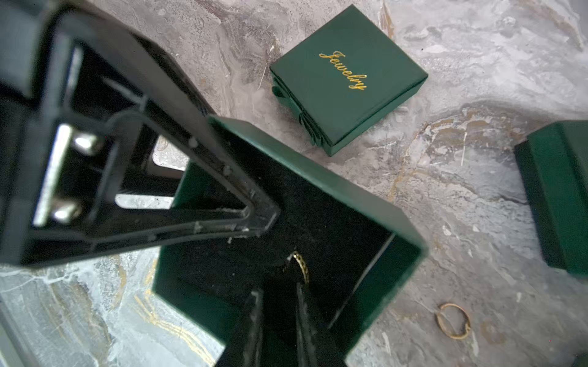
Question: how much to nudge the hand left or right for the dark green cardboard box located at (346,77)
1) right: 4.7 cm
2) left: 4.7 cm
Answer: 1

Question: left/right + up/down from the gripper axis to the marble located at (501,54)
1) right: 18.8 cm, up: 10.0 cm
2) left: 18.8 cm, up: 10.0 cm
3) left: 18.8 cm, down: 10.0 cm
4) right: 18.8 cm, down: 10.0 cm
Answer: 1

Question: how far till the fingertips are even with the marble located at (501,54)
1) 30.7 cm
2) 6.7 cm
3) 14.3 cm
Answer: 3

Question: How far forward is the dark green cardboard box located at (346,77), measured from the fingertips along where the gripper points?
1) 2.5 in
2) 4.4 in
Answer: 2

